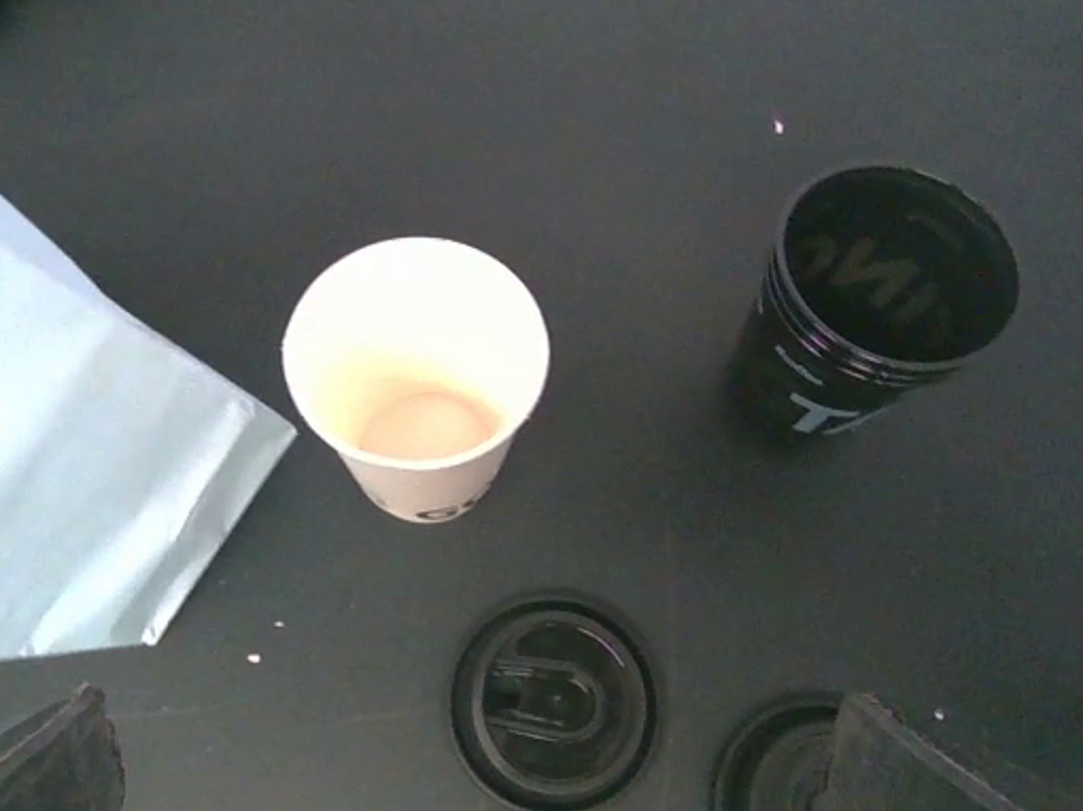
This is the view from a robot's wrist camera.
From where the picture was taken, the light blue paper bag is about 21.7 cm away.
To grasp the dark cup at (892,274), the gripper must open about 8.3 cm.
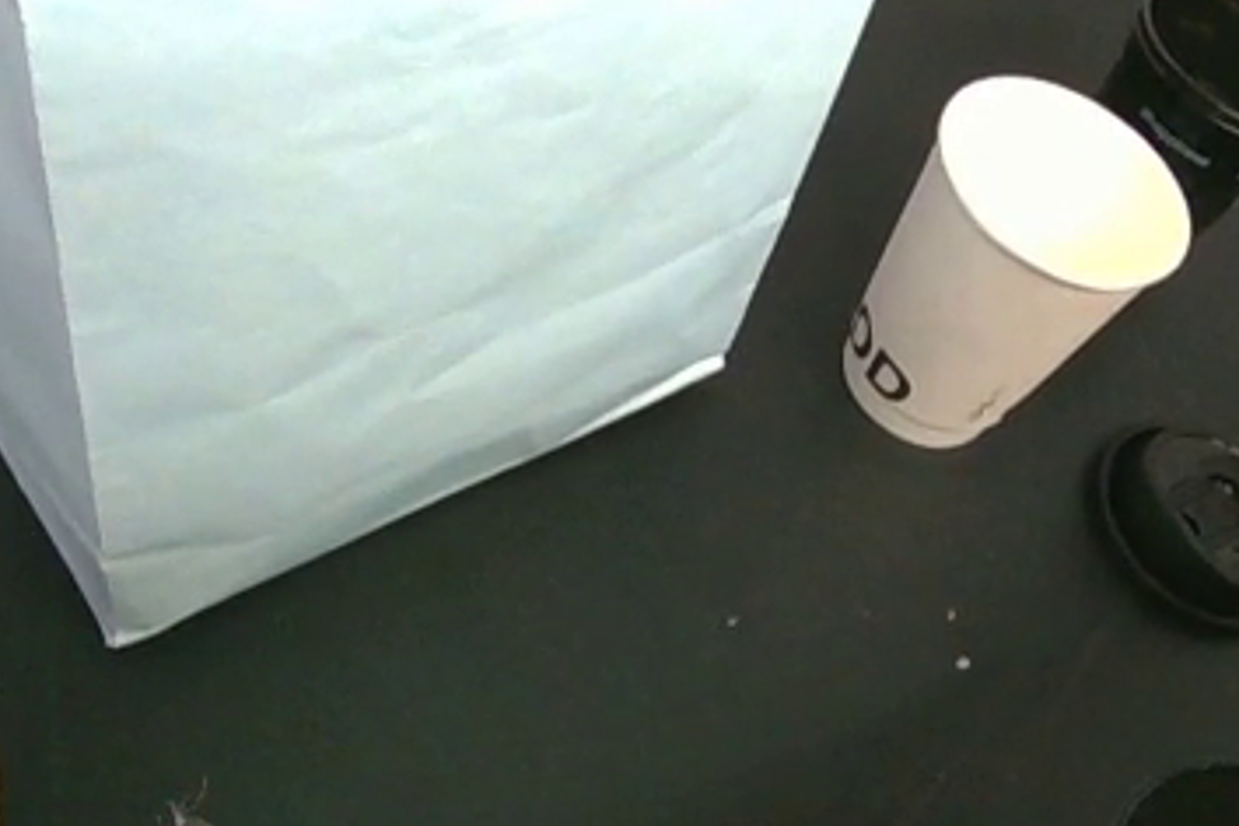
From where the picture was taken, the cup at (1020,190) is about 46.7 cm away.
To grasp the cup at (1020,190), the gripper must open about 7.5 cm.
